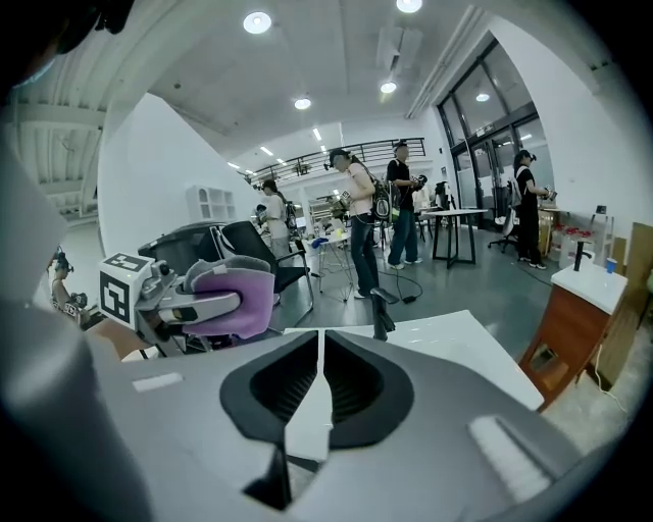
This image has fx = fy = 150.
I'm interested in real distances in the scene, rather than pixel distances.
Distance of the spot at pixel (411, 233) relative to the spot at pixel (243, 224)? -> 2.22 meters
Taking depth into account, what's the distance between the spot at pixel (211, 151) and the spot at pixel (269, 138)? -> 3.76 meters
Find the depth of the spot at pixel (299, 181). -> 5.86 meters
How far are the spot at pixel (350, 122) and the spot at pixel (275, 141) from each other? -> 3.16 meters
Report the depth value at the spot at pixel (350, 122). -> 5.12 meters
Find the distance between the spot at pixel (411, 233) and the camera. -> 2.14 meters
Taking the spot at pixel (243, 224) as the closer one, how much farther is the spot at pixel (211, 151)? -> 1.52 meters
Where along the depth axis is the spot at pixel (275, 141), counting from the camera? -> 5.40 meters
